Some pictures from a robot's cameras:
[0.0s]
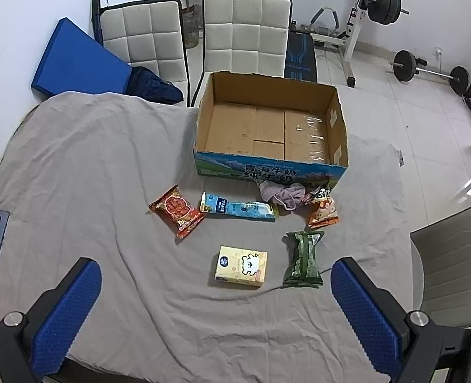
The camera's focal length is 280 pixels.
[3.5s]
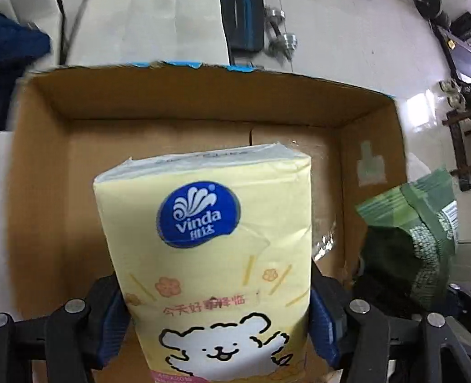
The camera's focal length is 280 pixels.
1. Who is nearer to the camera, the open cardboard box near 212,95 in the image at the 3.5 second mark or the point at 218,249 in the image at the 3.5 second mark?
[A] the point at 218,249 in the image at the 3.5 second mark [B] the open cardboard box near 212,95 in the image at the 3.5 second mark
A
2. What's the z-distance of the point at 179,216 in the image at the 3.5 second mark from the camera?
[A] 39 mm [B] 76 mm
B
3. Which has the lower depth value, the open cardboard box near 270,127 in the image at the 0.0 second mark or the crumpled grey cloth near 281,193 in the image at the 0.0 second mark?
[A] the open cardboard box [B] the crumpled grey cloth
B
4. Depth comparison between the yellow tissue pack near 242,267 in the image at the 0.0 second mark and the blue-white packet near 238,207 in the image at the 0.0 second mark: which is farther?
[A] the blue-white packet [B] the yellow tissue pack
A
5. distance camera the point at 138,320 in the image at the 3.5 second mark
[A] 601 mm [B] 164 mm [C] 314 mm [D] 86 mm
D
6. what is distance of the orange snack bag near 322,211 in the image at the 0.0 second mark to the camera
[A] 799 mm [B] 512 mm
B
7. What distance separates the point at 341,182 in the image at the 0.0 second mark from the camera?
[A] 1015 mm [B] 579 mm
B
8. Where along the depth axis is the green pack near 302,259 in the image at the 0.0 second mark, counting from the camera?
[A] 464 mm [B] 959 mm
A
